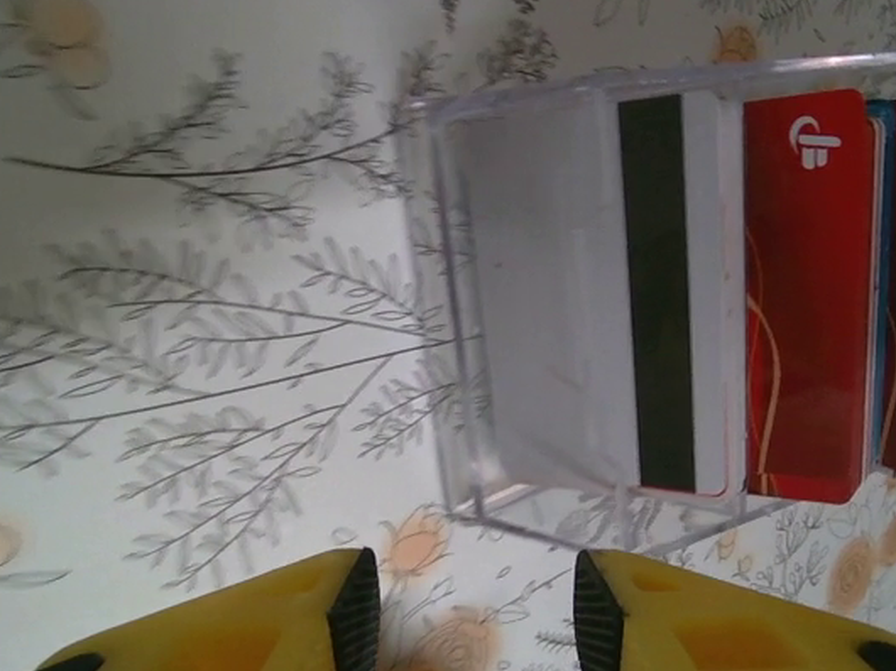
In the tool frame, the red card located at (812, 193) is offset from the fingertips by 6.9 cm right, 4.0 cm up and 6.5 cm forward.
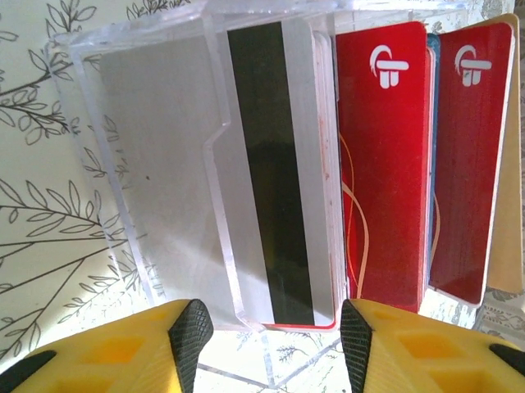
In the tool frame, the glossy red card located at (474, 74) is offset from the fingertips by 5.5 cm right, 6.4 cm up and 2.4 cm forward.
